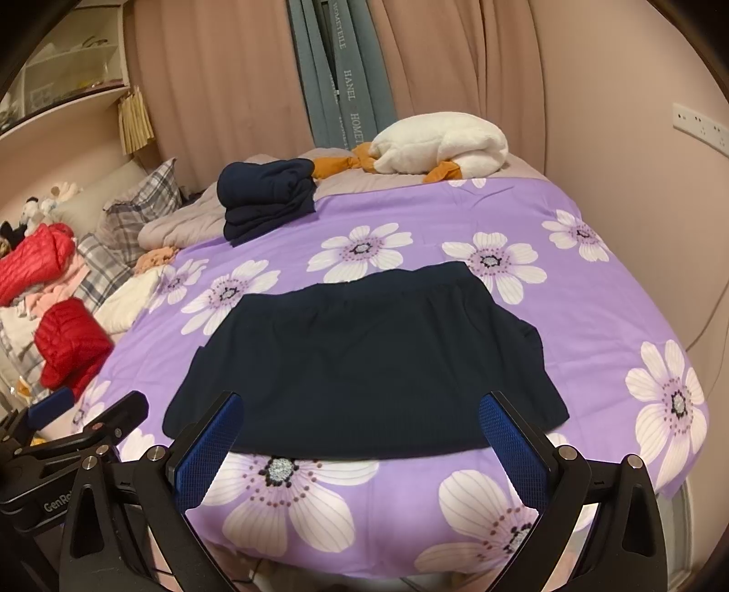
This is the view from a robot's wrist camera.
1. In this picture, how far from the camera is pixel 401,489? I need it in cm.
Approximately 25.6 centimeters.
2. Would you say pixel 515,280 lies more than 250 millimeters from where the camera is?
Yep.
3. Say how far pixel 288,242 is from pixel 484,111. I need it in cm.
Approximately 125.3 centimeters.
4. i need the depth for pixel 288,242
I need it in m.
Approximately 0.739 meters.
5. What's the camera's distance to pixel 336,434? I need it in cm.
Approximately 28.2 centimeters.
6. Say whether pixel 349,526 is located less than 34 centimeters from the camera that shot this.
Yep.
